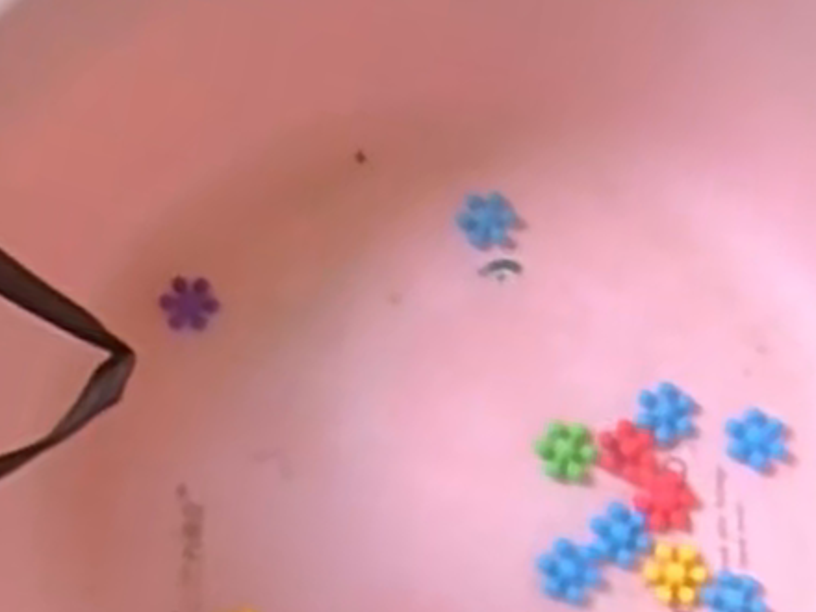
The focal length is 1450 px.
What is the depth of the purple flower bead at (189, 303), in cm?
66.7
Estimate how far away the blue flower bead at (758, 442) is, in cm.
64.7
